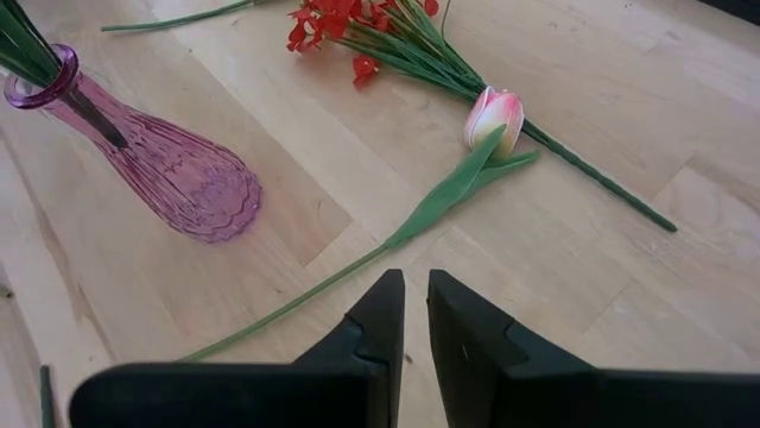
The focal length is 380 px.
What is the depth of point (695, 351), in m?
0.202
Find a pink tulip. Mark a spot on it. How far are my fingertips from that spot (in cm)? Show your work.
Where the fingertips would meet: at (418, 281), depth ≈ 10.9 cm
Pink tulip: at (495, 118), depth ≈ 24.1 cm
Ahead = object depth - fingertip depth = 24.1 - 10.9 = 13.2 cm
Right of the fingertips ≈ 6.1 cm
Down from the fingertips ≈ -8.0 cm
Straight-line distance = √(ahead² + right² + down²) = √(13.2² + 6.1² + (-8.0)²) = 16.6 cm
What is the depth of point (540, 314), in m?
0.224
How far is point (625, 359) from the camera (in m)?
0.207
